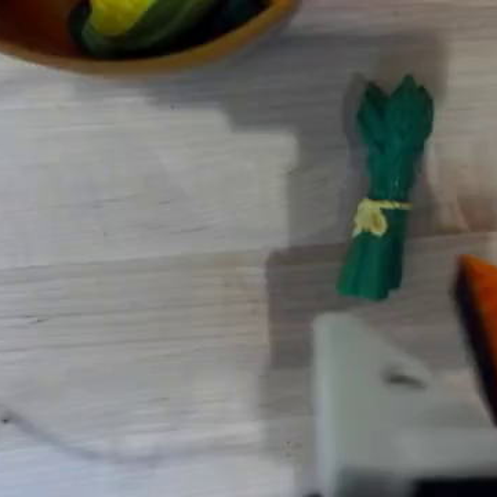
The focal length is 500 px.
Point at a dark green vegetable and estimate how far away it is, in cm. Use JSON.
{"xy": [383, 193], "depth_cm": 22.2}
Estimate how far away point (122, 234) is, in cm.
23.3
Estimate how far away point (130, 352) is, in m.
0.246
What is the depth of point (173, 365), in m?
0.250
